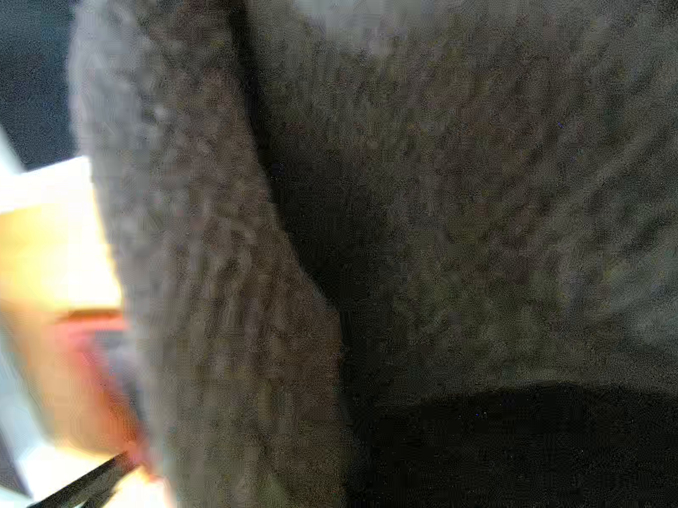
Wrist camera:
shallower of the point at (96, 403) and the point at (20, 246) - The point at (20, 246).
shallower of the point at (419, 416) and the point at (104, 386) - The point at (419, 416).
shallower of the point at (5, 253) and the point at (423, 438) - The point at (423, 438).
